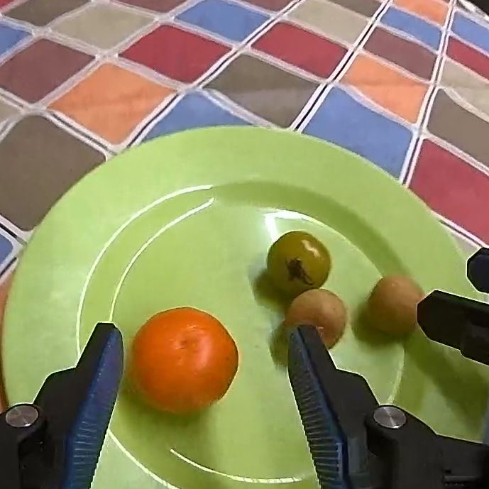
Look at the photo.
Which horizontal direction in the frame leads the orange at 184,355 to the green fruit at 299,265?
Right.
Image-space vertical direction of the orange at 184,355 relative to the green fruit at 299,265: up or down?
Down.
Do you think the orange at 184,355 is too wide for the gripper fingers if they open to 70 mm? True or false?
False.
